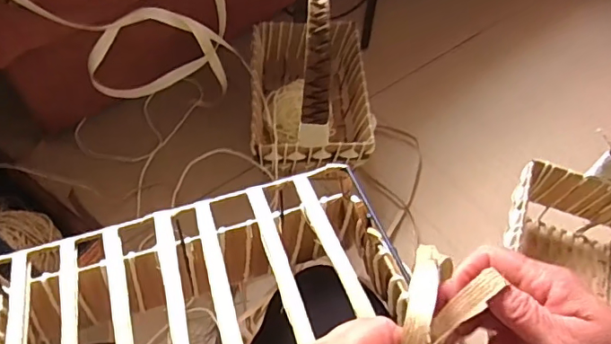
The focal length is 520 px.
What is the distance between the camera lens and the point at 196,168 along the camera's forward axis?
103.2 centimetres

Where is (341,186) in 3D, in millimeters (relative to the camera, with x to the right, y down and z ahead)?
(73, 30, 1099)

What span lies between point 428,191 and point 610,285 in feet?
1.210

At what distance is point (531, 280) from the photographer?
32.0cm

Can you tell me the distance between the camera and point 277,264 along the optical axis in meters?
0.361

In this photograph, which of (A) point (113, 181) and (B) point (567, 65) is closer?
(A) point (113, 181)

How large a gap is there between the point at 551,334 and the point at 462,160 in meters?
0.905

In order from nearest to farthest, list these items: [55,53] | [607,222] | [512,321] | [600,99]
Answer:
1. [512,321]
2. [55,53]
3. [607,222]
4. [600,99]

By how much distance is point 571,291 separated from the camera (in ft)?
1.010

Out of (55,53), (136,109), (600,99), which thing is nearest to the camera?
(55,53)

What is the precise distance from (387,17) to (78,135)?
84.7cm

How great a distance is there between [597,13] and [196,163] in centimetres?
117.1

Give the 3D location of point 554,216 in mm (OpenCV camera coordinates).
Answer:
(487, 87, 1059)

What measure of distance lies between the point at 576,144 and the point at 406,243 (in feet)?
1.535

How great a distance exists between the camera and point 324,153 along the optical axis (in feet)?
3.222

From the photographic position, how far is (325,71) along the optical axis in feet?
2.615

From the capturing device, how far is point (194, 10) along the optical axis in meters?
1.008

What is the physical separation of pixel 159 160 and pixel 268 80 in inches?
13.27

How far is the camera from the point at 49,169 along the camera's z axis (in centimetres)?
108.8

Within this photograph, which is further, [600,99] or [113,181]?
[600,99]

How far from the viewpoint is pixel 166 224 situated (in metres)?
0.383

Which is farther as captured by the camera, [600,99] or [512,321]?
[600,99]

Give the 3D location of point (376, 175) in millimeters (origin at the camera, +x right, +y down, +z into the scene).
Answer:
(151, 8, 1131)
